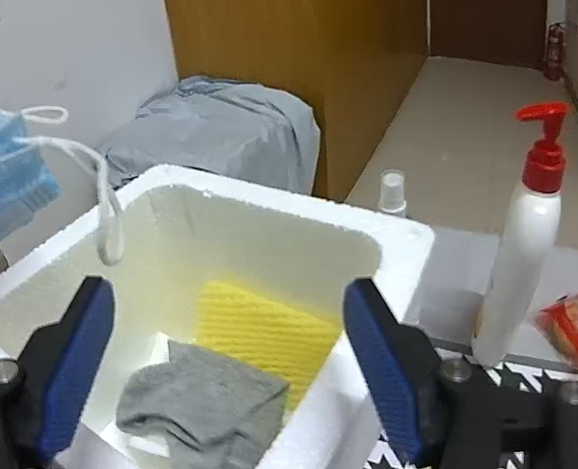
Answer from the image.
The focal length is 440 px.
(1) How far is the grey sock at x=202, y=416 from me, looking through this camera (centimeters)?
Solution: The depth is 23 centimeters.
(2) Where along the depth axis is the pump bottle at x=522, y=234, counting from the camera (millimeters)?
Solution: 245 millimeters, roughly.
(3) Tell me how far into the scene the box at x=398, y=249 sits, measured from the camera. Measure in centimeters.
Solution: 19 centimeters or so.
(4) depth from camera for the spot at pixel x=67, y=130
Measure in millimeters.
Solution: Roughly 1153 millimeters from the viewpoint.
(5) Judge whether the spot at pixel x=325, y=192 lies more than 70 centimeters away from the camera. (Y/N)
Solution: Y
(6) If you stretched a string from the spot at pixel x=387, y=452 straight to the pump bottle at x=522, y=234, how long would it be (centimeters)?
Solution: Looks like 17 centimeters.
